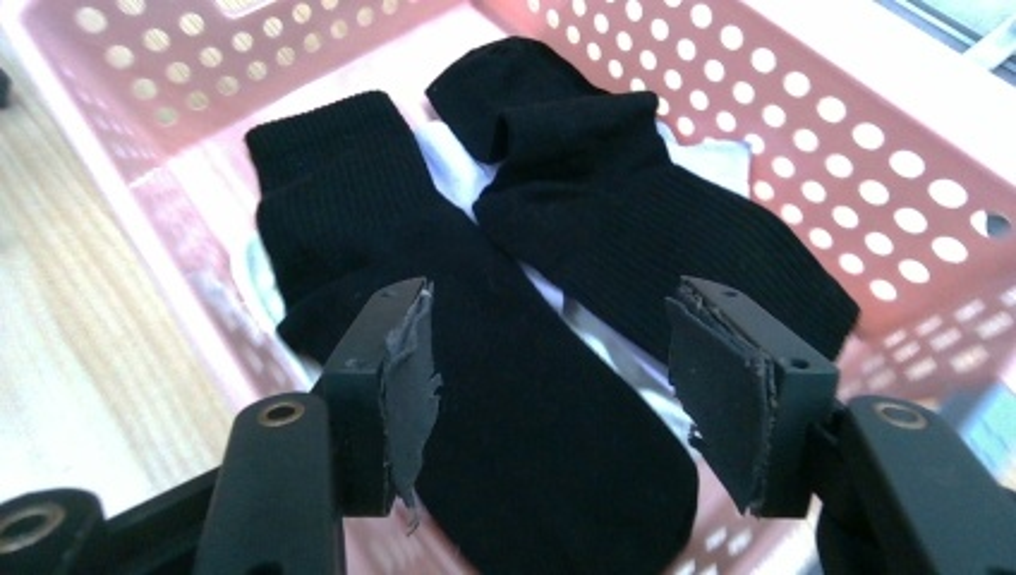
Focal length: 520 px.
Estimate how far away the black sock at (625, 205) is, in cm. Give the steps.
Physical size ≈ 20.9 cm
Edges: (441, 75), (834, 353)
Apparent size = sqrt((834 - 441)^2 + (353 - 75)^2) = 481 px
Distance = focal length * physical size / apparent size = 520 * 20.9 / 481 = 22.6 cm
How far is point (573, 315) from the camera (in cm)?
19.9
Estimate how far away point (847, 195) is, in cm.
19.2
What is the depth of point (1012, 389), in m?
0.124
